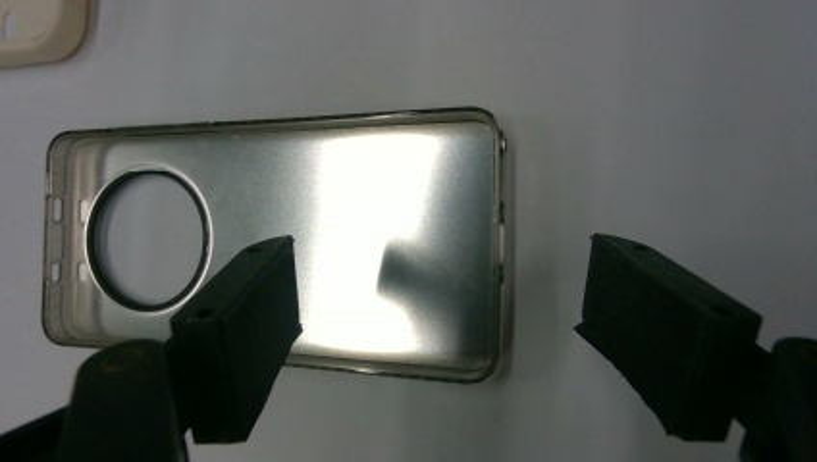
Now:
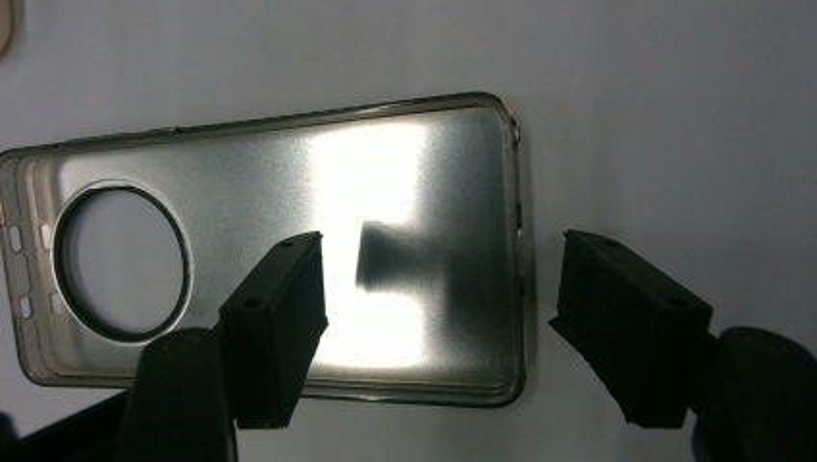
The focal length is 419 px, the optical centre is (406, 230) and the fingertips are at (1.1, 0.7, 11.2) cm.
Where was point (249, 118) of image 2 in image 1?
[277, 117]
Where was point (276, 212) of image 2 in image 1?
[292, 201]
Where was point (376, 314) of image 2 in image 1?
[370, 298]
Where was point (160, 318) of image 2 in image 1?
[175, 291]
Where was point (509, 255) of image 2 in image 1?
[492, 247]
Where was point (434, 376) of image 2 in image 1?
[417, 355]
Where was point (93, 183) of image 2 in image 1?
[133, 167]
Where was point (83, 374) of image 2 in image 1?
[97, 338]
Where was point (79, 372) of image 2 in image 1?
[93, 336]
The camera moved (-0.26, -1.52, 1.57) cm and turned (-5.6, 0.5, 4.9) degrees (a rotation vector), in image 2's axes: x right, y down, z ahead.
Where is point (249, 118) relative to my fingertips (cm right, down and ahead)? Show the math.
In image 1: (277, 117)
Lens distortion: small
With the camera's turn undone = (277, 117) rotated by (5.6, -0.5, -4.9) degrees = (258, 84)
Parallax in y = 84 - 118 = -34 px
Pixels from centre = 84 - 230 = -146 px
Depth = (focal length * move down - pixels from centre * move ahead) / parallax = (419 * (-1.52) - (-146) * 1.57) / (-34) = (-636.88 - (-229.22)) / (-34) = -407.66 / (-34) = 12.0 cm
Right of the camera = (x - centre x) * depth / focal length = (249 - 406) * 12.0 / 419 = -4.5 cm
Down from the camera = (y - centre y) * depth / focal length = (118 - 230) * 12.0 / 419 = -3.2 cm
From the fingertips = (right, down, depth) - fingertips = (-4.5, -3.2, 12.0) - (1.1, 0.7, 11.2) = (-5.6, -3.9, 0.8) cm
Would the fingertips close on that exact spot? no
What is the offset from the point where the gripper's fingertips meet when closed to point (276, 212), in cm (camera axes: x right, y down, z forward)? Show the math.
In image 1: (292, 201)
Lens distortion: small
With the camera's turn undone = (292, 201) rotated by (5.6, -0.5, -4.9) degrees = (283, 170)
Parallax in y = 170 - 212 = -42 px
Pixels from centre = 170 - 230 = -60 px
Depth = (focal length * move down - pixels from centre * move ahead) / parallax = (419 * (-1.52) - (-60) * 1.57) / (-42) = (-636.88 - (-94.2)) / (-42) = -542.68 / (-42) = 12.9 cm
Right of the camera = (x - centre x) * depth / focal length = (276 - 406) * 12.9 / 419 = -4.0 cm
Down from the camera = (y - centre y) * depth / focal length = (212 - 230) * 12.9 / 419 = -0.6 cm
From the fingertips = (right, down, depth) - fingertips = (-4.0, -0.6, 12.9) - (1.1, 0.7, 11.2) = (-5.1, -1.3, 1.7) cm
Would the fingertips close on that exact spot? no
